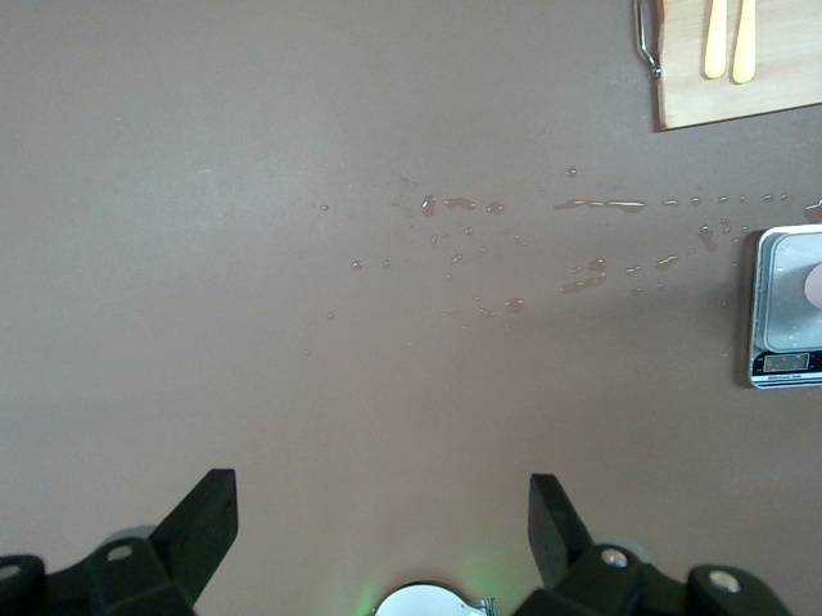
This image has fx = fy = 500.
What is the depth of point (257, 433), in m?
0.677
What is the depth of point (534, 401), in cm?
66.0
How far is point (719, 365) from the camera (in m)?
0.644
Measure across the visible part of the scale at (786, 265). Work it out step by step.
Physical size ≈ 20.2 cm
Edges: (784, 227), (784, 386)
Apparent size = 386 - 227 = 159 px
